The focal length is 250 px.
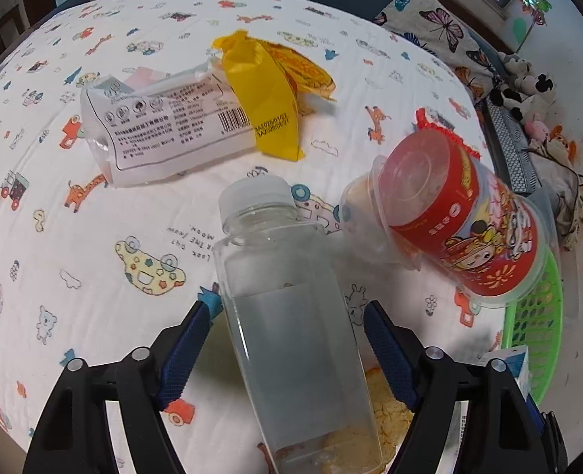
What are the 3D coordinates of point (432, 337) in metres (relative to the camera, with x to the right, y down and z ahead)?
(0.107, 0.075, 0.155)

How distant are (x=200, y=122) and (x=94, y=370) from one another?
0.139 m

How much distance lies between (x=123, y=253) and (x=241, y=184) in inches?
3.36

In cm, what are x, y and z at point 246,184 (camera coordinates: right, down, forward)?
(-2.1, -2.5, 11.6)

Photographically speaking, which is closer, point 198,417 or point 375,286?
point 198,417

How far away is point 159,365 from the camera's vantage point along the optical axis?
6.6 cm

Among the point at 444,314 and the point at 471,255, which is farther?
the point at 444,314

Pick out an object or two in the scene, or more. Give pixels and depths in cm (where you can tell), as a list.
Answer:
- clear plastic bottle (289, 304)
- orange peel (386, 401): 12.2 cm
- clear printed bag (164, 127)
- patterned tablecloth (43, 248)
- yellow wrapper (265, 86): 12.2 cm
- red cup (471, 228): 9.2 cm

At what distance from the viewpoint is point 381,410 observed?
120mm

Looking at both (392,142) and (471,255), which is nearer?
(471,255)

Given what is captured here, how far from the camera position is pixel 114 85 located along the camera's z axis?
10.6cm

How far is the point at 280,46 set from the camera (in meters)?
0.121

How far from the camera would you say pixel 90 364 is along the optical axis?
99 millimetres

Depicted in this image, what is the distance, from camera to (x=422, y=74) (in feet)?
0.891

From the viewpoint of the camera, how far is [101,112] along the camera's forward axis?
98mm

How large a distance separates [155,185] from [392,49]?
1.237ft

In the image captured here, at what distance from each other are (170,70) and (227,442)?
0.295 m

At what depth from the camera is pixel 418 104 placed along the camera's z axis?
0.772ft
